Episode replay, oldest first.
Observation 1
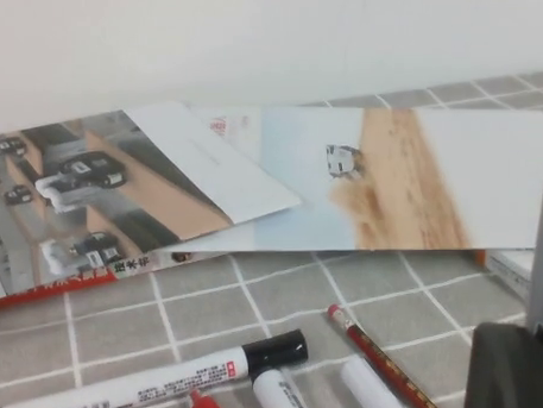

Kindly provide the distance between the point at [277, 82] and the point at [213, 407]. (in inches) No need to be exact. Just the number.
14
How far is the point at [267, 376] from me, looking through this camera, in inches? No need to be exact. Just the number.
13
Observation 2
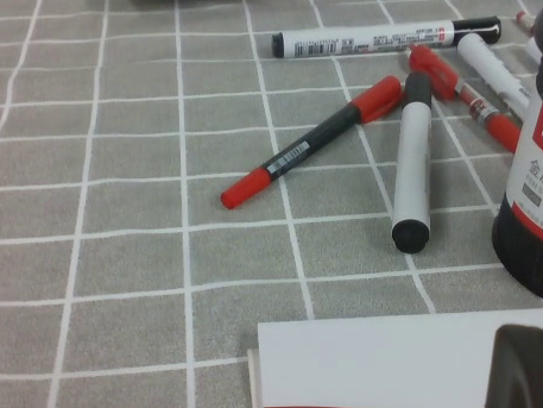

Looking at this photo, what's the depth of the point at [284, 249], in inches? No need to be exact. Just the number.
12
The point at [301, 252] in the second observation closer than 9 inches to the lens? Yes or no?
No
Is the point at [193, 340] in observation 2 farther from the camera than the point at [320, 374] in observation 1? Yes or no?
No
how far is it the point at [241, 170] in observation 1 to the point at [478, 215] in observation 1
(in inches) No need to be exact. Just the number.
6
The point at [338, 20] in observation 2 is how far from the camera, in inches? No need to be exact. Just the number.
19
